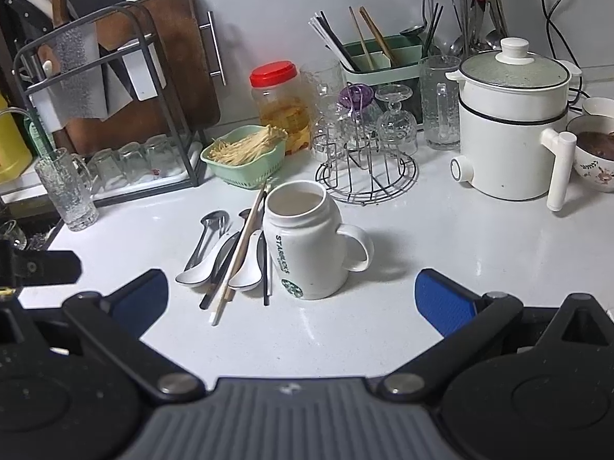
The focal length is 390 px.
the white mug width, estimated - 91 mm
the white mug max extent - 139 mm
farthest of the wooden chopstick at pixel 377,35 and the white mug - the wooden chopstick
